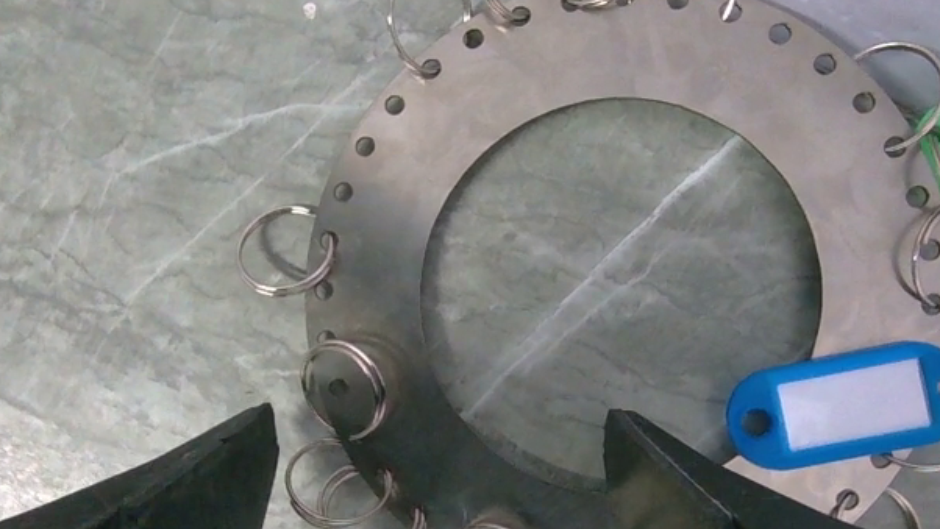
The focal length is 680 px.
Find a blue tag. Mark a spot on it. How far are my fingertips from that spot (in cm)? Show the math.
Where the fingertips would meet: pixel (440, 424), depth ≈ 14.9 cm
Blue tag: pixel (865, 403), depth ≈ 13.6 cm
Ahead = object depth - fingertip depth = 13.6 - 14.9 = -1.3 cm
Right of the fingertips ≈ 8.6 cm
Down from the fingertips ≈ -0.6 cm
Distance = √(ahead² + right² + down²) = √((-1.3)² + 8.6² + (-0.6)²) = 8.7 cm
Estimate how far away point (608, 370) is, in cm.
15.4
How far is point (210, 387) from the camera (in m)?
0.163
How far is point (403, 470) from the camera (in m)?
0.156
